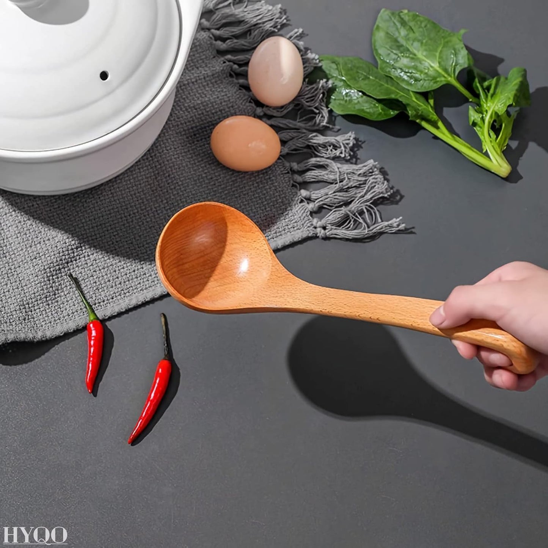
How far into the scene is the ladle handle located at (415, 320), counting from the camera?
61.5cm
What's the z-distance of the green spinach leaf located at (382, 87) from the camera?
77.3cm
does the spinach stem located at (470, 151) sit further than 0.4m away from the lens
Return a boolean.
True
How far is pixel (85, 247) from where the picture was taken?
73.8cm
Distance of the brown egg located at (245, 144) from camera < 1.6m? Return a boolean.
True
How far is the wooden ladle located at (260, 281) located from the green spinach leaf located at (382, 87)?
21.0cm
